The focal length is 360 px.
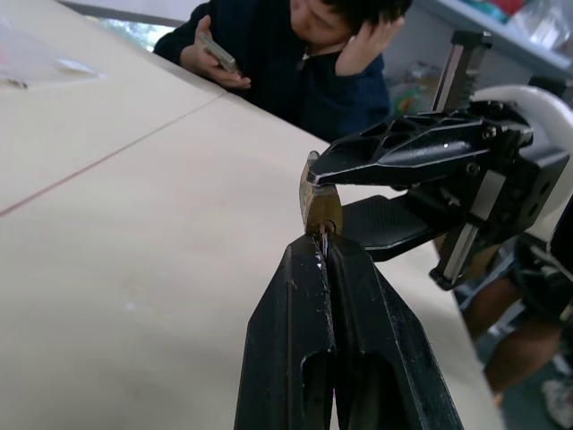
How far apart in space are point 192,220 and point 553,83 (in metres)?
0.243

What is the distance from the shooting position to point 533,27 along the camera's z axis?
1.204 m

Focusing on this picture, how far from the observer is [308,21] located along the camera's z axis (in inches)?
21.75

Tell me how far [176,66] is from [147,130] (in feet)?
0.941

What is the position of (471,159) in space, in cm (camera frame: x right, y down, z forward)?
(6.2, -1.9, 11.9)

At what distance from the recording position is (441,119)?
120 millimetres

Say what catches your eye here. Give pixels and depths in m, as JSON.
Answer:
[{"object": "person", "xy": [314, 62], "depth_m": 0.616}, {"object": "phone", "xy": [218, 53], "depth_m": 0.569}]

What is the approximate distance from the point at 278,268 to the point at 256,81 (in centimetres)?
62.0

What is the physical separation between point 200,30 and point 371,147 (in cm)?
58.7

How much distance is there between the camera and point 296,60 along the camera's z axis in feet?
2.035

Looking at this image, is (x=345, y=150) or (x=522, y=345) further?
(x=522, y=345)

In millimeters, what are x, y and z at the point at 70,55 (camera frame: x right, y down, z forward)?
(-269, -201, 433)

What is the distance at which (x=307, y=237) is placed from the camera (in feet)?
0.294

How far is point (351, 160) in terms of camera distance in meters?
0.096

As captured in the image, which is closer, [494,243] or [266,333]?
[266,333]

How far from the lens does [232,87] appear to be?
63.6cm

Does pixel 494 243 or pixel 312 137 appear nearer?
pixel 494 243

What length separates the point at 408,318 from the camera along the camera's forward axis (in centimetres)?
6.6
